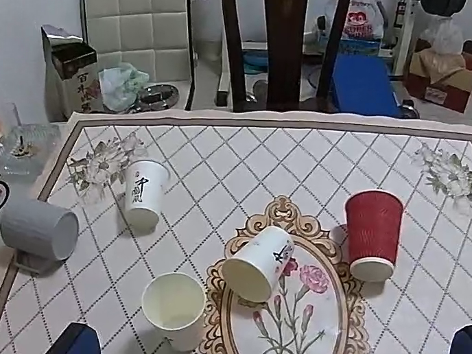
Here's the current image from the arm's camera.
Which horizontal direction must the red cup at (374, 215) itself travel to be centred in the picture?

Left

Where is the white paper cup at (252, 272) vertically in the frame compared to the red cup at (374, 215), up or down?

Down

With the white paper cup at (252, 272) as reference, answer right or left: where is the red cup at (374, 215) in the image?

Right

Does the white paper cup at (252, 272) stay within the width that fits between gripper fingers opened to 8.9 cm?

Yes

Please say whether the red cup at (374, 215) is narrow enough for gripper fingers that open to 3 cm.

No

